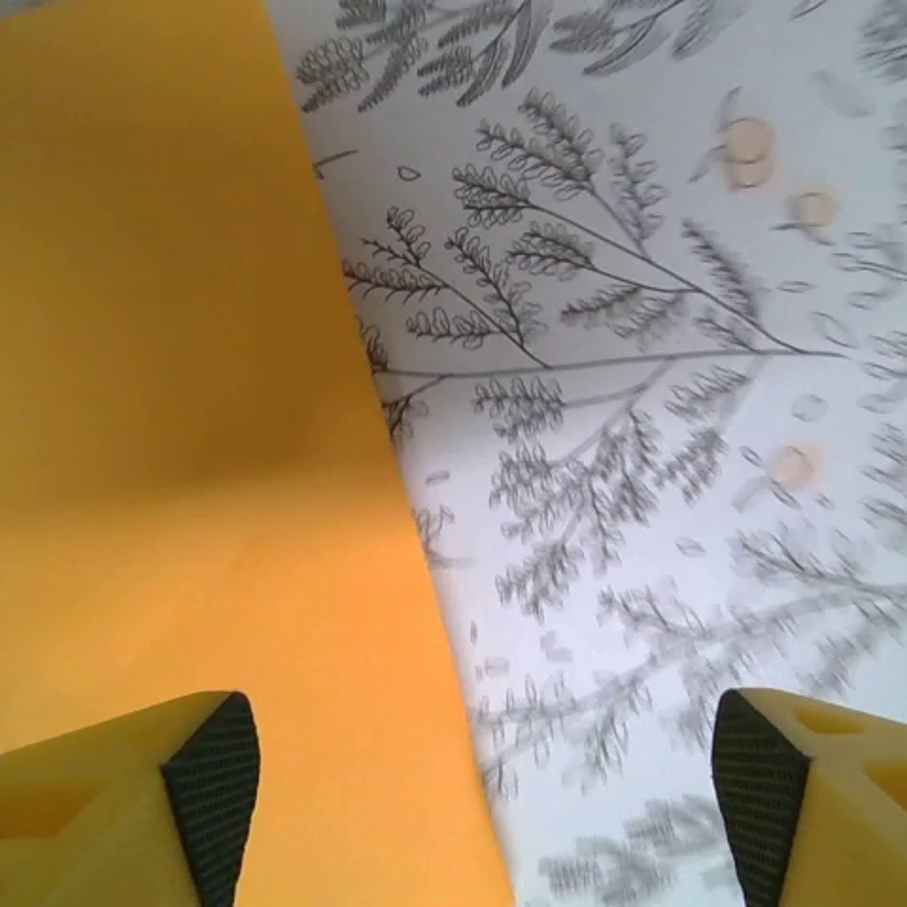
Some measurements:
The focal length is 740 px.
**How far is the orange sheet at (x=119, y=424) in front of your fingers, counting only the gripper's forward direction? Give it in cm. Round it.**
6

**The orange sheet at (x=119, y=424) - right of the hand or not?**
no

